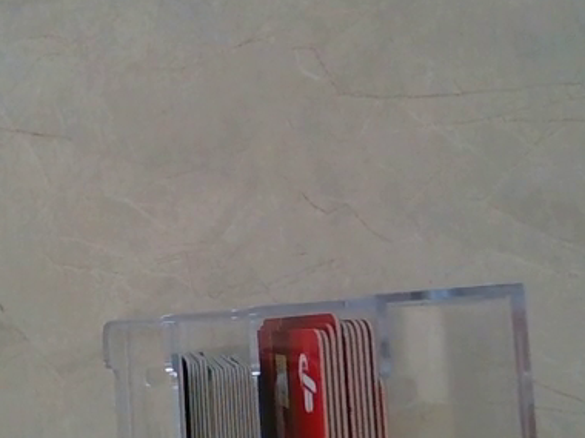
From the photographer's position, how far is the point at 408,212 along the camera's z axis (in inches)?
7.99

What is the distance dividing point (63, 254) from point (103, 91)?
0.199 feet

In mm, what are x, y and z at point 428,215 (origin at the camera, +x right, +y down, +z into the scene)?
(43, -1, 202)

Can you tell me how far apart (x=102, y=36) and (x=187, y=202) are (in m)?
0.070

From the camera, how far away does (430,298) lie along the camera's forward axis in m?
0.198

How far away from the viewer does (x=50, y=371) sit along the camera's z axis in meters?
0.202

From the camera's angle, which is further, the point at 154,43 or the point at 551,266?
the point at 154,43

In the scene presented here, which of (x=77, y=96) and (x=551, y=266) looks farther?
(x=77, y=96)

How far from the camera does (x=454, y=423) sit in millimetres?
191

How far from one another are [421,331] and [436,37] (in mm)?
97

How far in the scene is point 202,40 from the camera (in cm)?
21.8

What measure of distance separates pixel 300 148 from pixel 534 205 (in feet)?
0.250

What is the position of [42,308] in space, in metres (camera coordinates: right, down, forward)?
(-0.089, 0.032, 0.206)

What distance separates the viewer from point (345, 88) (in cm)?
21.1

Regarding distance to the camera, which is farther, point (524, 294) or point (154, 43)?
point (154, 43)

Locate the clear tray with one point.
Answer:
[462,371]

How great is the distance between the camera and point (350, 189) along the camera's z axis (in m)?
0.205

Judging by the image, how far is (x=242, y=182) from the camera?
0.684 feet
